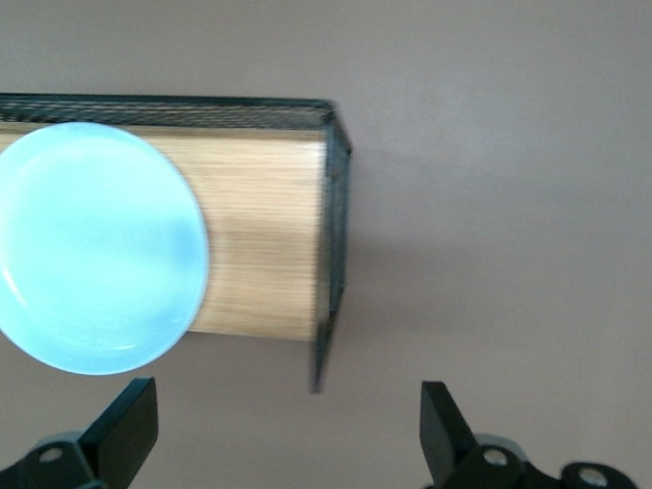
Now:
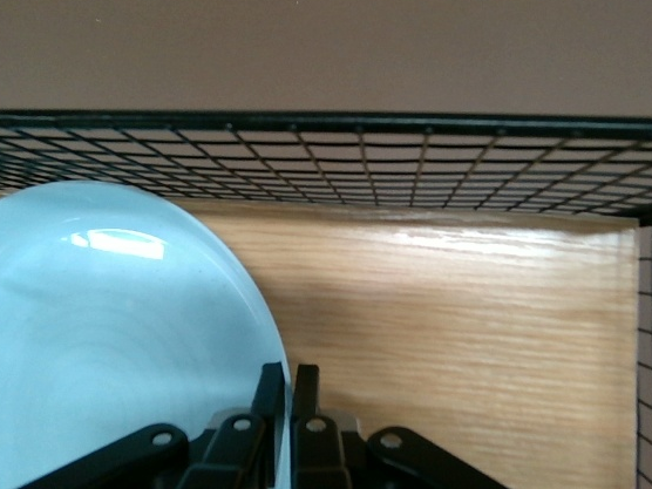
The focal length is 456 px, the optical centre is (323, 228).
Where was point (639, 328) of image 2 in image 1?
[331, 188]
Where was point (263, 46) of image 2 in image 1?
[167, 5]
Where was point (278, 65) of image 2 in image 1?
[179, 20]
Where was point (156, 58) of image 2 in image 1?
[88, 14]
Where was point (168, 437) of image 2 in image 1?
on the gripper
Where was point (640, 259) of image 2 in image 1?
[334, 153]
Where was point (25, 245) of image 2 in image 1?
[13, 153]
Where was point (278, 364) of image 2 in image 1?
on the gripper
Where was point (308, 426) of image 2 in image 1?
on the gripper
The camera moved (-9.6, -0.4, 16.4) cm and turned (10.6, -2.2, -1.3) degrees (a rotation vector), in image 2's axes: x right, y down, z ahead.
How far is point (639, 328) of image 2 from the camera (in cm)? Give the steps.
Same point in image 1: (331, 188)
Lens distortion: small
With the camera's turn undone = (331, 188) rotated by (-10.6, 2.2, 1.3) degrees = (349, 273)
Disparity in x = 349 - 639 = -290 px
Pixels from centre = 349 - 323 = 26 px
Depth = (focal length * move right - pixels from centre * move ahead) / disparity = (456 * (-9.6) - 26 * 16.4) / (-290) = (-4377.6 - 426.4) / (-290) = -4804 / (-290) = 16.6 cm
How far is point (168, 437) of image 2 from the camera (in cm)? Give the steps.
Same point in image 1: it moves with the camera, so can't triangulate
Estimated depth ~ 11.0 cm
